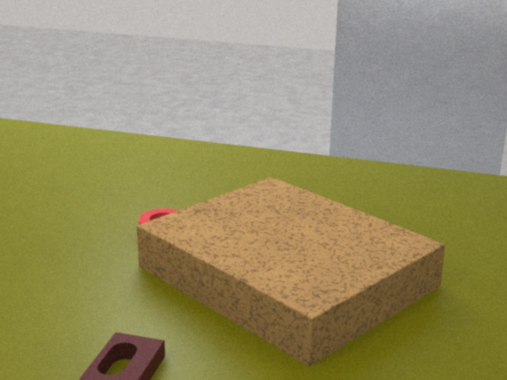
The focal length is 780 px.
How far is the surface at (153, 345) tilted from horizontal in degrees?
About 0°.
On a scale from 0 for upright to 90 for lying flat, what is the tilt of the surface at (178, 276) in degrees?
About 0°.
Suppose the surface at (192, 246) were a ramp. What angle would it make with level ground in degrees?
About 0°.
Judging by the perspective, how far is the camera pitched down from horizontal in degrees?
About 23°.
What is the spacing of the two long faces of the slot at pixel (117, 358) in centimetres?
About 2.4 centimetres.
